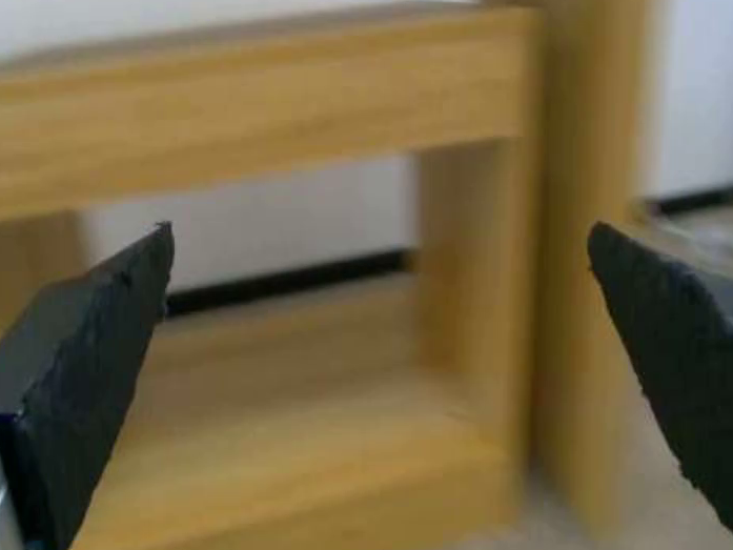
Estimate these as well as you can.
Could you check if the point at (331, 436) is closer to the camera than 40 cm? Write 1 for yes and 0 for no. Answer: 0
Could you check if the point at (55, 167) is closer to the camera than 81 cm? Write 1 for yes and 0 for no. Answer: 1
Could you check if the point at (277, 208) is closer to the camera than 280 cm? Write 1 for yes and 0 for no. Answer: 1
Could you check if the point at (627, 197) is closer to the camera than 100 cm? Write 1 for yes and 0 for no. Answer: 1
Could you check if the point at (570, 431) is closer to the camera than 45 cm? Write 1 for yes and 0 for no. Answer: 0
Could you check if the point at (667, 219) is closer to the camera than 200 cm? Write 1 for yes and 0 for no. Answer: 1
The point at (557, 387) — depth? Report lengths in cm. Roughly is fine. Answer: 73 cm
